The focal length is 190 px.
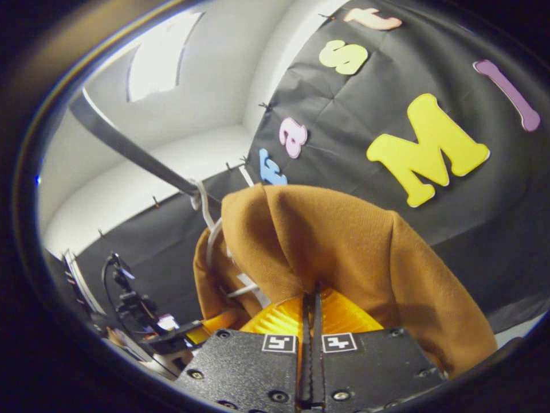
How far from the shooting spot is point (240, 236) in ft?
0.43

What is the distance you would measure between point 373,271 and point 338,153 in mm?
678

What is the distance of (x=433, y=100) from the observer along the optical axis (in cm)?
28.5

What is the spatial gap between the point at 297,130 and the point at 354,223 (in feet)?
2.91

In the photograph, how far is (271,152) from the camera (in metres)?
1.16

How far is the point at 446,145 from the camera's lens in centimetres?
31.6

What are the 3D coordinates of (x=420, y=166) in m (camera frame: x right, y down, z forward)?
(0.425, -0.145, 0.412)

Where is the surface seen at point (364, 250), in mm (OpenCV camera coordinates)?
(63, 36, 117)

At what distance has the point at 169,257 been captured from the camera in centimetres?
124.5

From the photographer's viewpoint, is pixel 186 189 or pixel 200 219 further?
pixel 200 219

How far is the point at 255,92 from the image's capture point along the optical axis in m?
1.81

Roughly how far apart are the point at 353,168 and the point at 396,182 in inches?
7.45

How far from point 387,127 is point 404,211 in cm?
33.1

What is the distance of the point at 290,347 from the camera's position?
5.6cm

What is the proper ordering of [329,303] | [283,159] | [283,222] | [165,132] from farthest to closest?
[165,132] > [283,159] > [283,222] > [329,303]

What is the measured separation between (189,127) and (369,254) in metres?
2.55

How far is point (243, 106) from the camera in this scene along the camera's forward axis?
7.052 ft

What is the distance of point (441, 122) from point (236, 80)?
7.206ft

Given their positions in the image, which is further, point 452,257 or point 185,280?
point 185,280

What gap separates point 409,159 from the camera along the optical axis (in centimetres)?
43.7

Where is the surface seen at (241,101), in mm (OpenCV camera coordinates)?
(-517, -1550, 2053)

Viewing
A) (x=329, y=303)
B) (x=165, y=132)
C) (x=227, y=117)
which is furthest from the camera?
(x=227, y=117)

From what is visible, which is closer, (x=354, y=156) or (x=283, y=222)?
(x=283, y=222)
